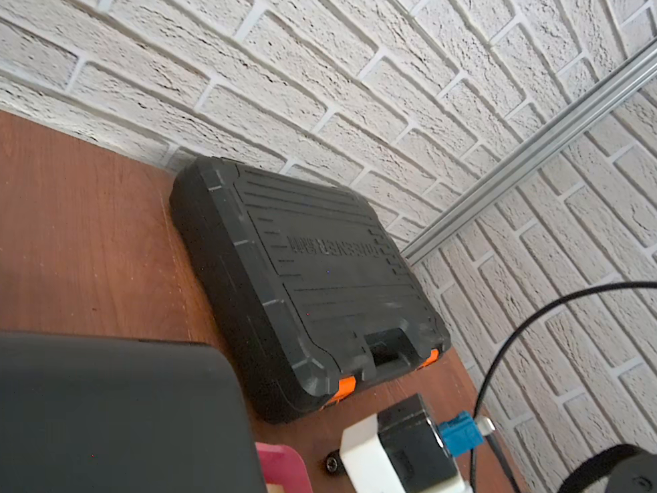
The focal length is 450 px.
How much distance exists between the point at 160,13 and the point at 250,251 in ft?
0.793

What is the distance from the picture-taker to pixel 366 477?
0.225 m

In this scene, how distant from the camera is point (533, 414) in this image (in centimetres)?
80.0

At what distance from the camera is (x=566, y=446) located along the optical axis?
2.502 ft

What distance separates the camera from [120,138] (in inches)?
20.57

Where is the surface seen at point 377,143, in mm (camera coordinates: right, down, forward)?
(72, -149, 712)

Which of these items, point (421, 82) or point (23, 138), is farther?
point (421, 82)

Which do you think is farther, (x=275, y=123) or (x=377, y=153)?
(x=377, y=153)

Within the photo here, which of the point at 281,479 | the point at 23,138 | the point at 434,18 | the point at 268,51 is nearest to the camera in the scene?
the point at 281,479

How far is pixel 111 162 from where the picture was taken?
1.584 ft

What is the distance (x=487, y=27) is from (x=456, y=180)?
0.296 meters

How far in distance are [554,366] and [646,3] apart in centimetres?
53.3

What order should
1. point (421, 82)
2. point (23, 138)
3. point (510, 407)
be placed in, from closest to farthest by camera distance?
point (23, 138) → point (421, 82) → point (510, 407)

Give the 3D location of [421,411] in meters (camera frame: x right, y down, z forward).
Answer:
(0.046, 0.079, 0.232)

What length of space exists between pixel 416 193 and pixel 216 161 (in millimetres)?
461

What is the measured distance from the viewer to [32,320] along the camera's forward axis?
321mm

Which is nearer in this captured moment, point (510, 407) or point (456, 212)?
point (510, 407)

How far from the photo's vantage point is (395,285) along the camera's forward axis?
63.4cm

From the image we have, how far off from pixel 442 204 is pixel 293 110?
422 mm

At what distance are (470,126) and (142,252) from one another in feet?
1.838

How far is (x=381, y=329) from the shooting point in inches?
20.82

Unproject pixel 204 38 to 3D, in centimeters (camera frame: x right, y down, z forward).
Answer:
(-13.5, -20.8, 47.8)

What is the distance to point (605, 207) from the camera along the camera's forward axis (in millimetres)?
792
